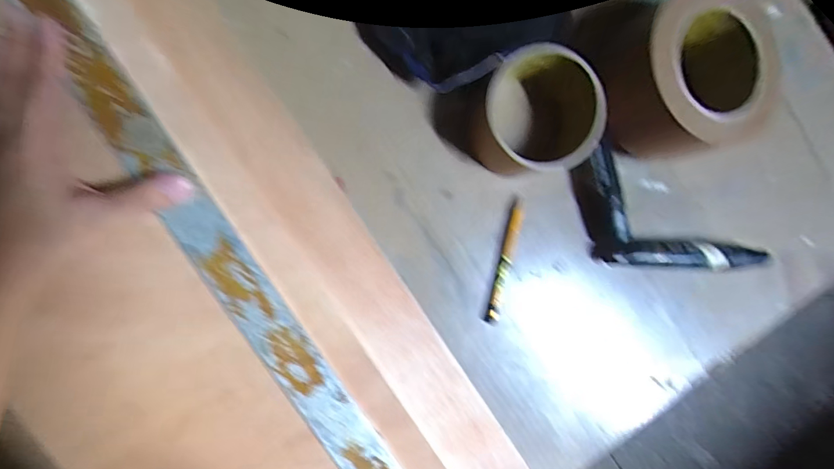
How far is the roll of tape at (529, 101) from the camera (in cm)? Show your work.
Edges: (469, 122), (606, 122)
Actual span parallel to the image plane ≈ 10.1 cm
Span in pixels = 606 − 469 = 137 px
Focal length ≈ 400 px
Depth = focal length × actual span ÷ span in pixels = 400 × 10.1 ÷ 137 = 29.5 cm
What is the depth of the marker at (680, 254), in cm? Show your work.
Edges: (591, 247), (769, 259)
Actual span parallel to the image plane ≈ 14.4 cm
Span in pixels = √((769 − 591)² + (259 − 247)²) = 178 px
Depth = focal length × actual span ÷ span in pixels = 400 × 14.4 ÷ 178 = 32.4 cm
